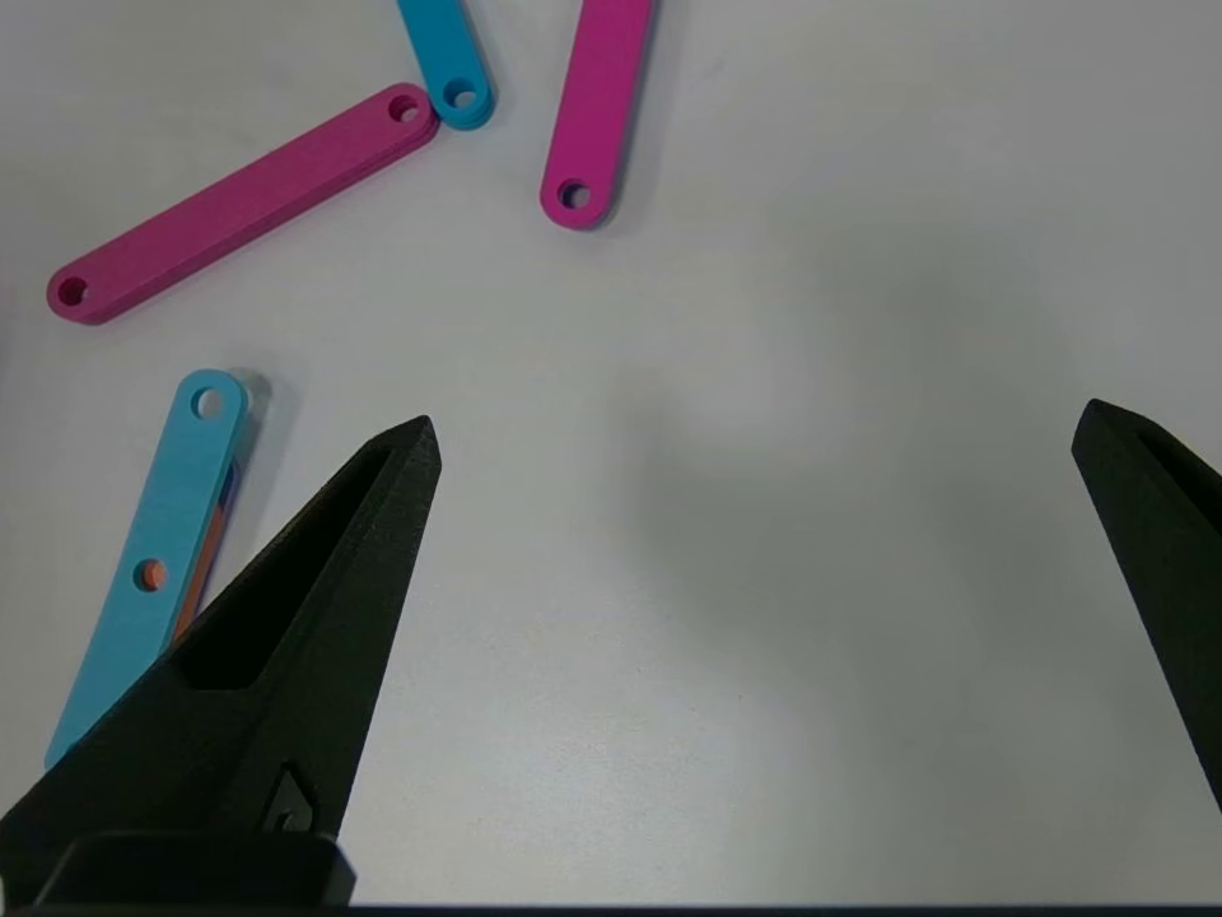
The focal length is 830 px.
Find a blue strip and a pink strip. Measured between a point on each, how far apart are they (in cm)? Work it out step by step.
Blue strip: pixel (197, 447), depth ≈ 23.2 cm
Pink strip: pixel (385, 129), depth ≈ 24.7 cm
Difference in the image plane ≈ 10.7 cm
Depth difference = 24.7 − 23.2 = 1.5 cm
Total distance = √(difference in the image plane² + depth difference²) = √(10.7² + 1.5²) = 10.8 cm
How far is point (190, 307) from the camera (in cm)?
25.0
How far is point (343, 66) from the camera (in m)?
0.260
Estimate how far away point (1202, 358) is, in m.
0.235
